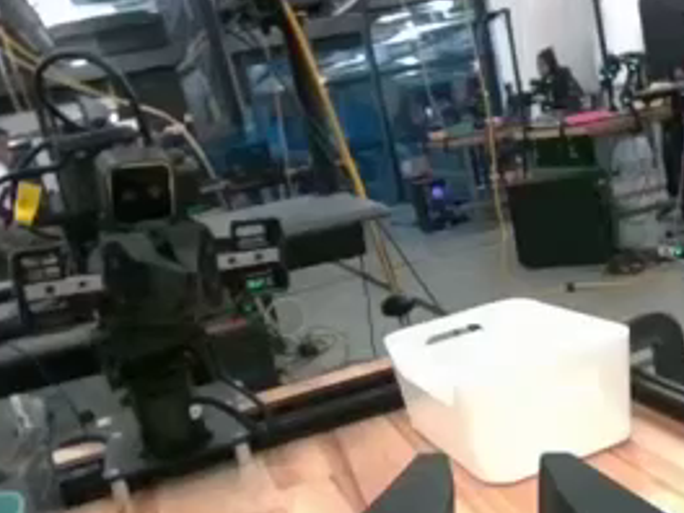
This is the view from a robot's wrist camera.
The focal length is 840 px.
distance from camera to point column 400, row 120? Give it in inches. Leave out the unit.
204.3

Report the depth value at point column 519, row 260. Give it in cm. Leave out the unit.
467.8

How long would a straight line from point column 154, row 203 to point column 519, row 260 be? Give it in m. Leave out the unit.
4.230

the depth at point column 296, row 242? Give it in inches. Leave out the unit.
47.1

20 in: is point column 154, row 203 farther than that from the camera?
yes

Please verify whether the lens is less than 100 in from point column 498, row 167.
no

